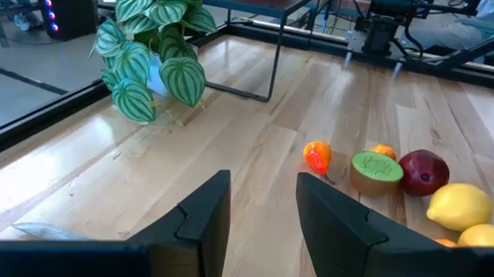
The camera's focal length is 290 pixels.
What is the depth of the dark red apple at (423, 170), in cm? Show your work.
True size ≈ 4.8 cm
Endpoints: (423, 149), (425, 195)
Apparent size = √((425 - 423)² + (195 - 149)²) = 46 px
Distance from the camera = focal length × true size / apparent size = 290 × 4.8 / 46 = 30.3 cm
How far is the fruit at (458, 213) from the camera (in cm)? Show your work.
True size ≈ 4.4 cm
Endpoints: (453, 230), (469, 185)
Apparent size = √((469 - 453)² + (230 - 185)²) = 48 px
Distance from the camera = focal length × true size / apparent size = 290 × 4.4 / 48 = 26.6 cm
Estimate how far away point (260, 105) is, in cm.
44.2
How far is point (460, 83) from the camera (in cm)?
61.7
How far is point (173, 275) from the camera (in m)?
0.044
